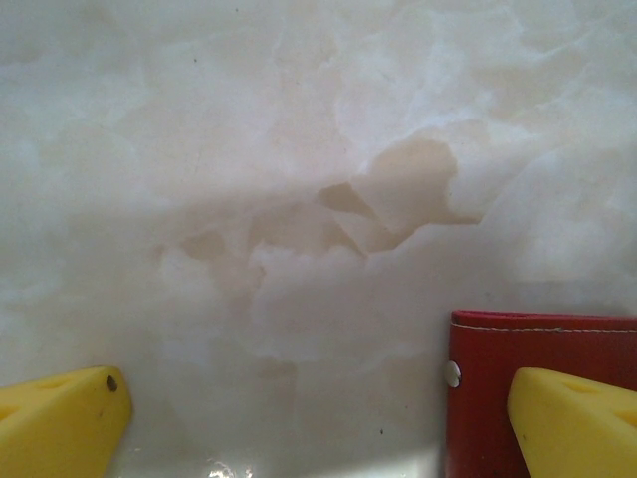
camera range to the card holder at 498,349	98 millimetres
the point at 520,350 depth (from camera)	98 millimetres
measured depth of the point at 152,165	94 millimetres
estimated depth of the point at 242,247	98 millimetres
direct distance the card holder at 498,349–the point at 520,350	6 millimetres
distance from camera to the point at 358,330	103 millimetres
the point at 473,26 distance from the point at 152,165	95 millimetres
